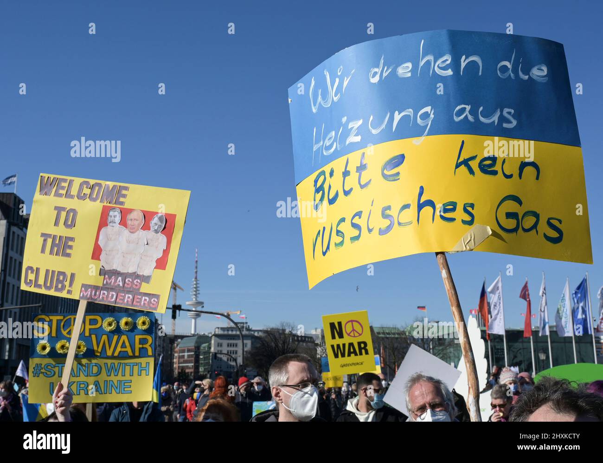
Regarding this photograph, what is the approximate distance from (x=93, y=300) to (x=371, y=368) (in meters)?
6.73

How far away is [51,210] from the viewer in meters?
5.95

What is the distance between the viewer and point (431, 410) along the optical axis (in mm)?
4148

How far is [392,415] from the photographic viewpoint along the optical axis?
6.88m

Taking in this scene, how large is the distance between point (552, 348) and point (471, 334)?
7389cm

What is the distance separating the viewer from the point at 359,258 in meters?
4.23

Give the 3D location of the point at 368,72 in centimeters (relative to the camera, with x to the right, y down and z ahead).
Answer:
(49, -116, 449)

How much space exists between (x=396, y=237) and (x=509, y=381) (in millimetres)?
6012

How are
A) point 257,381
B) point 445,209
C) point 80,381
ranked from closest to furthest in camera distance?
point 445,209, point 80,381, point 257,381

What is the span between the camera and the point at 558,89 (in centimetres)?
437

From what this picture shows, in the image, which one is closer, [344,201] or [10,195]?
[344,201]

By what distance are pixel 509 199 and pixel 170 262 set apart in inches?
130

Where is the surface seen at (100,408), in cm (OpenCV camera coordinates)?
(-470, 414, 1445)

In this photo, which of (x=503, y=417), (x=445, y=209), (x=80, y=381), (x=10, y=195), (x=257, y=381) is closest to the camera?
(x=445, y=209)

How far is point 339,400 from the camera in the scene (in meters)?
19.0

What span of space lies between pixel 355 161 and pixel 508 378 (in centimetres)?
601

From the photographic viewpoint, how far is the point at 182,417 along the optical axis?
1513 cm

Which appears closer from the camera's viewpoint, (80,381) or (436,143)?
(436,143)

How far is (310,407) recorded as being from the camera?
163 inches

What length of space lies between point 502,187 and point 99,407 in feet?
42.3

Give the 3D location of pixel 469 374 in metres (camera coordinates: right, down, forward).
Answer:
(1.04, 0.88, 3.82)

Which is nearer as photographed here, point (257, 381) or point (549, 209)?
point (549, 209)

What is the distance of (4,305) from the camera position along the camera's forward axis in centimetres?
6391
